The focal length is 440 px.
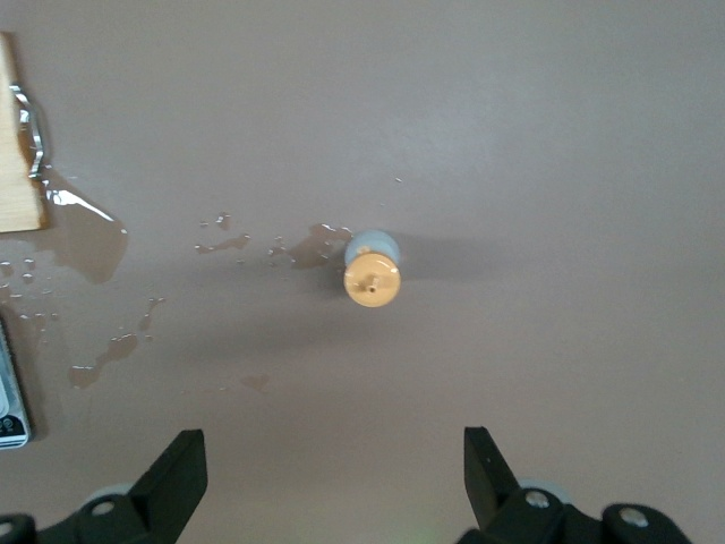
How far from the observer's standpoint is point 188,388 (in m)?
0.62

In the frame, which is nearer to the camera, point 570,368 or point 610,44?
point 610,44

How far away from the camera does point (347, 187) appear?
0.57 meters

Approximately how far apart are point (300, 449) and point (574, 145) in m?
0.56

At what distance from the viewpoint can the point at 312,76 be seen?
1.778ft

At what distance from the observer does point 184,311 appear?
599 mm

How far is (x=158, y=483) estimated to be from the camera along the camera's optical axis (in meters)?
0.12

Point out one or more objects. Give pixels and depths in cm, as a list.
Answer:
- sauce (372, 272): 42.4 cm

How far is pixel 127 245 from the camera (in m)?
0.58

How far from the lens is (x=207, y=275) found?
589 millimetres

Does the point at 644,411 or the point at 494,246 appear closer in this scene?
the point at 494,246

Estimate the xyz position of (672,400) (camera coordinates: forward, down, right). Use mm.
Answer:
(614, 179, 434)

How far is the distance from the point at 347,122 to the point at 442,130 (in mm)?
120

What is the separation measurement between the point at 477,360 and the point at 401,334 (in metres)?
0.11

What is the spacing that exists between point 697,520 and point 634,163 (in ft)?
1.76

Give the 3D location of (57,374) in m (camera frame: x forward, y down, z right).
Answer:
(0.619, 0.144, -0.439)

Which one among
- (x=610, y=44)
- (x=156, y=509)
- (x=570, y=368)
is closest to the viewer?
(x=156, y=509)

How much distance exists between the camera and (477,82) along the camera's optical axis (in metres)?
0.54
